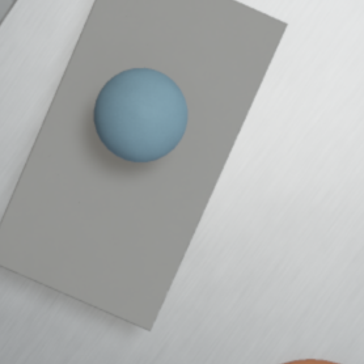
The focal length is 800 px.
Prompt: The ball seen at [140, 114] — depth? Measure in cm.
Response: 34.3 centimetres

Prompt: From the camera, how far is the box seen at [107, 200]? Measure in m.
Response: 0.387 metres

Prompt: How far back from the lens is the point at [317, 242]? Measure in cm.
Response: 42.7 centimetres

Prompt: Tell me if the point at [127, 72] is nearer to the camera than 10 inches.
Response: no

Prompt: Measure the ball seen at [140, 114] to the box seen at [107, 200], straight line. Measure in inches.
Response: 2.4 inches

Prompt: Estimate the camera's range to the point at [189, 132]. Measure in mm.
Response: 387 millimetres

